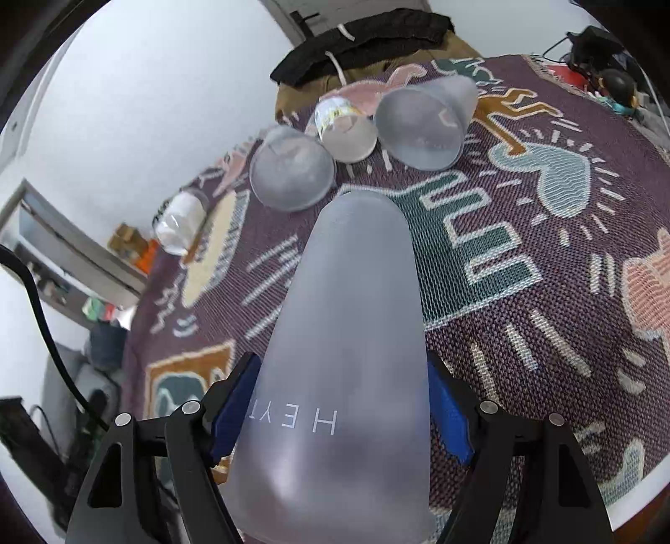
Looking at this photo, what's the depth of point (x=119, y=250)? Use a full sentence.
The camera is separated from point (x=119, y=250) by 180.8cm.
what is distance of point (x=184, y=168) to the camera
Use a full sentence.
The camera sees point (x=184, y=168) at a depth of 151.1cm.
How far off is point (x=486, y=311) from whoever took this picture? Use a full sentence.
In camera coordinates, point (x=486, y=311) has a depth of 13.6cm.
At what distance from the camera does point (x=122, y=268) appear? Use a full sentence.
Relative to the camera, point (x=122, y=268) sits at a depth of 194.2cm.
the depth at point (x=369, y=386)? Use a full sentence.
Measured from the camera, point (x=369, y=386) is 8.5cm away.
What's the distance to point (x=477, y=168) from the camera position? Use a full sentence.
Judging by eye, point (x=477, y=168) is 19.2cm from the camera.
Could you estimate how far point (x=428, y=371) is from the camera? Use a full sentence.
Looking through the camera, point (x=428, y=371) is about 9.6cm away.
